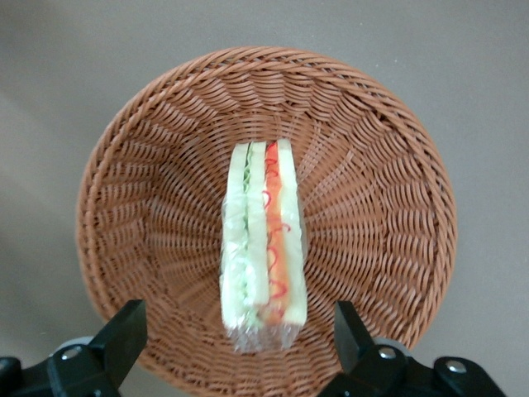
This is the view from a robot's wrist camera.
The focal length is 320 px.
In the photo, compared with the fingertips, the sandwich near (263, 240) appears higher.
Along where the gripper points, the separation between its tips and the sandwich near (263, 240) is 3.9 cm.
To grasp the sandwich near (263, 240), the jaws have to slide right.
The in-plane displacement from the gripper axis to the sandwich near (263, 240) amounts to 1.0 cm right and 2.3 cm up.
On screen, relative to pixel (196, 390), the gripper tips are higher.
